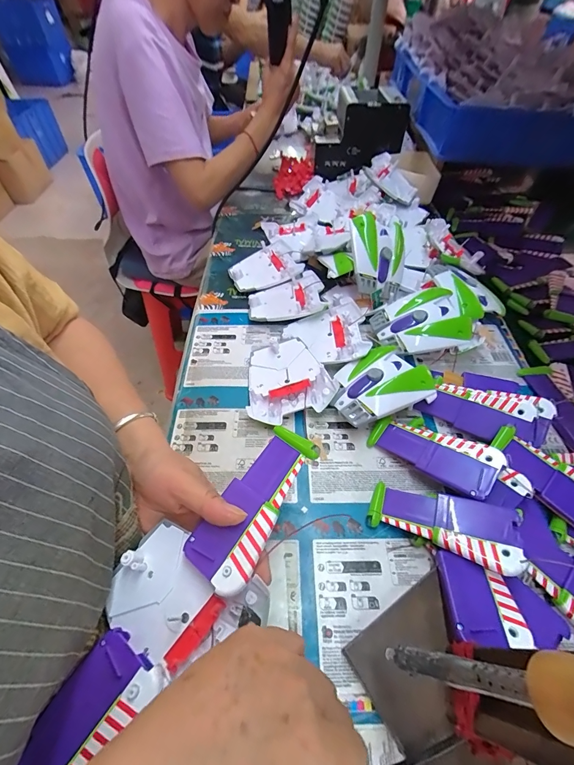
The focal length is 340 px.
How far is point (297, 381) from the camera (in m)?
0.389
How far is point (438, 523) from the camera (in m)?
0.289
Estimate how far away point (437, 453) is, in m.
0.330
